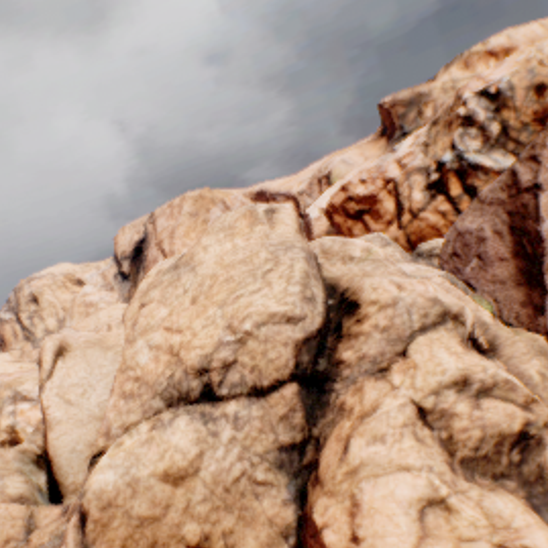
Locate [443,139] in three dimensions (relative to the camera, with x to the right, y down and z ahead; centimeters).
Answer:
(1501, -1186, 6304)

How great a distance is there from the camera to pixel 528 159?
799cm

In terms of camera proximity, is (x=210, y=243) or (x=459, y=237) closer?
(x=210, y=243)

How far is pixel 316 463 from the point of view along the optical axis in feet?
18.3

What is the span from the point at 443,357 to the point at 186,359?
235 cm

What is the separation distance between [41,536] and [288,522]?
126 inches

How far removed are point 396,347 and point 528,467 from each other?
4.54ft

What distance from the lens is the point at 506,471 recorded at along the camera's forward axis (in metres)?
4.96

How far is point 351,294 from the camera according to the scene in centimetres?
630

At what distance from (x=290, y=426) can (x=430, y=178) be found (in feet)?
193

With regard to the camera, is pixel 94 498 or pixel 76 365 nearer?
pixel 94 498

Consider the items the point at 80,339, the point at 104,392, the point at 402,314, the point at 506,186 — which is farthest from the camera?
the point at 80,339

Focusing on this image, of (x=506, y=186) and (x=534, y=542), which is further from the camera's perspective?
(x=506, y=186)

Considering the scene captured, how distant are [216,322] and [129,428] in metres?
1.36

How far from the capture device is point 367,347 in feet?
19.0

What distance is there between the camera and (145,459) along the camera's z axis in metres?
5.93

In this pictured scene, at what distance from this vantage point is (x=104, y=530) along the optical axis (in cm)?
594

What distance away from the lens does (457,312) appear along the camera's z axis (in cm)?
573

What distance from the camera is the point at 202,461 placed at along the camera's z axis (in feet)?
19.2

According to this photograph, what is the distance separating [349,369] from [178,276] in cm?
226

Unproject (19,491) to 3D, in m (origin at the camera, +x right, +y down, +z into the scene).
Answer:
(-4.06, 3.48, 9.69)

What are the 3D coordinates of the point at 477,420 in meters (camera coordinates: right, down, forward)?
(1.50, 1.13, 5.02)

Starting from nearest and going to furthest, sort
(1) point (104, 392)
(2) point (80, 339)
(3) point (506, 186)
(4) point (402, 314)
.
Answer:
(4) point (402, 314) → (3) point (506, 186) → (1) point (104, 392) → (2) point (80, 339)
